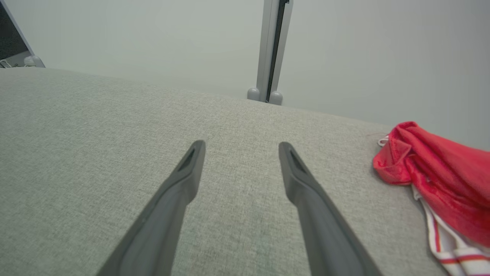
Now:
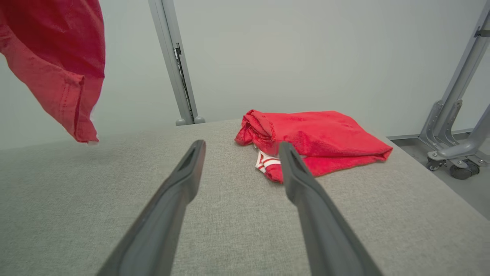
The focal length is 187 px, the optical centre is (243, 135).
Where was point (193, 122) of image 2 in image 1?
[267, 97]
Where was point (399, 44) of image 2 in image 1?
out of view
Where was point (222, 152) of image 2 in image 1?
[352, 185]
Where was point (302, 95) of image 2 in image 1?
[429, 105]
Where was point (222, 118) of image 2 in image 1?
[305, 102]
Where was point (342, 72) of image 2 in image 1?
out of view
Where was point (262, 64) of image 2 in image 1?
[396, 45]
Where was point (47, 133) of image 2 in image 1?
[115, 63]
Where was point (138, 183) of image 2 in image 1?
[213, 199]
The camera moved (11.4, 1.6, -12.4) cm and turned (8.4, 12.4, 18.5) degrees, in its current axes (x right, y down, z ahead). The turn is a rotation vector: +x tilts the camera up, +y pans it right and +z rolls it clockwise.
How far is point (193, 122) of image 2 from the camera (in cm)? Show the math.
Match in image 1: (267, 97)
Lens distortion: small
With the camera's turn undone = (267, 97) rotated by (-8.4, -12.4, -18.5) degrees = (218, 125)
Disparity in x = 218 - 193 = 25 px
Pixels from centre = 218 - 243 = -25 px
Depth = (focal length · move right - pixels from centre · move ahead) / disparity = (187 · 11.4 - (-25) · (-12.4)) / 25 = (2131.8 - 310) / 25 = 1821.8 / 25 = 72.9 cm
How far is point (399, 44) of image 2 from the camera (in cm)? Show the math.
Match in image 1: out of view, so can't triangulate
Depth by eye ≈ 62.0 cm
